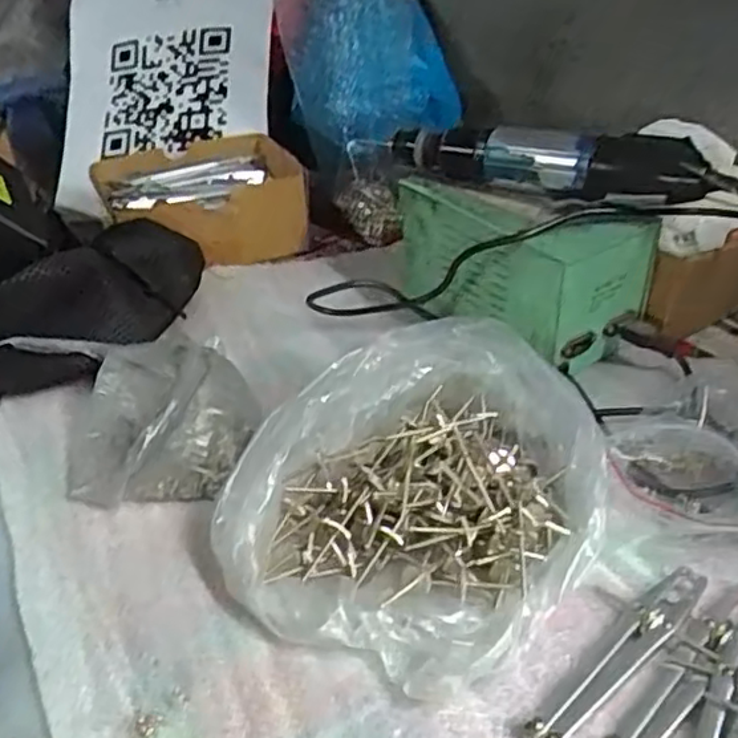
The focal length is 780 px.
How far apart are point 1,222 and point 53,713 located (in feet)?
1.002

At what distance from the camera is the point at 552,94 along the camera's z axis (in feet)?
2.498

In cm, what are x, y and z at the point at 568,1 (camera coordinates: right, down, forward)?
(18.8, -34.6, 73.9)

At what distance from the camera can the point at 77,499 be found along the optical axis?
0.435 m

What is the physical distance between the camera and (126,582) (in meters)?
0.391

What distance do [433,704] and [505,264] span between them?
0.908ft

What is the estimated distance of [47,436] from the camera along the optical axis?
48.4cm

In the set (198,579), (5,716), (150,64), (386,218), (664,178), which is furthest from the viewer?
(150,64)

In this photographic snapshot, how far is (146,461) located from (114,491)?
0.023 m

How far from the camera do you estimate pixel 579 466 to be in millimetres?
393

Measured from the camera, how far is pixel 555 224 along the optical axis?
1.610ft

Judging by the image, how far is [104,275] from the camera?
0.534m

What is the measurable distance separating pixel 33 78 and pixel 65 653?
1171 millimetres

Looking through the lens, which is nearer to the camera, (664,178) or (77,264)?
(664,178)

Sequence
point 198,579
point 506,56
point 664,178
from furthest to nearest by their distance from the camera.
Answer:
1. point 506,56
2. point 664,178
3. point 198,579

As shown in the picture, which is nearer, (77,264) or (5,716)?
(5,716)

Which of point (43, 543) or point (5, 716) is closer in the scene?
point (5, 716)

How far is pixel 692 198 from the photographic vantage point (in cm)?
47.1

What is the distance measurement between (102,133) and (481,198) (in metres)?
0.426

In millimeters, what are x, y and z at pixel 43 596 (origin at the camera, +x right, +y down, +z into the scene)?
(-158, 110, 380)

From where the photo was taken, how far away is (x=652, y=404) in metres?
0.462

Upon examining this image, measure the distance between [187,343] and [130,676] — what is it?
0.214 meters

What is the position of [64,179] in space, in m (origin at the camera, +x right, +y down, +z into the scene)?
(-0.290, -0.180, 0.747)
